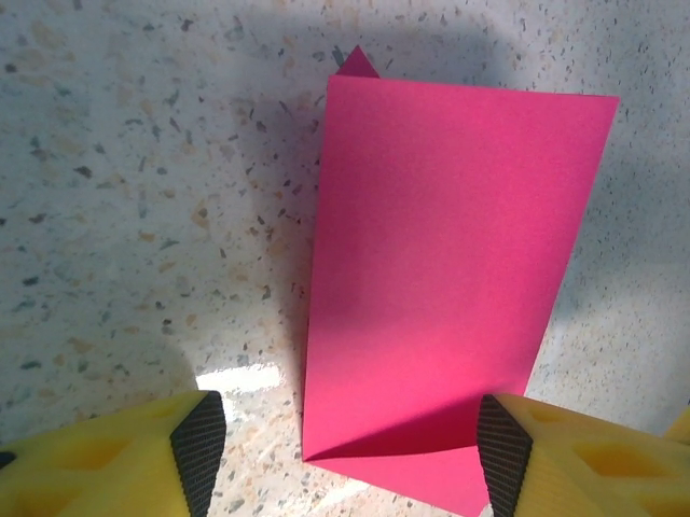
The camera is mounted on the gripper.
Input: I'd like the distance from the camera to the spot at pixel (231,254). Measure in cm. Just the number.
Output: 10
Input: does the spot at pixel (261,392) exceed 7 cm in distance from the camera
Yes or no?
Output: yes
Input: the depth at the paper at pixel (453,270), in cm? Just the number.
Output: 12
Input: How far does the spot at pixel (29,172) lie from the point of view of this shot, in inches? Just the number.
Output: 3
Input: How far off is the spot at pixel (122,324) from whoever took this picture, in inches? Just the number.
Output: 3
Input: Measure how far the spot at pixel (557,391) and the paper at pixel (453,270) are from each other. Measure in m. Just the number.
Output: 0.17
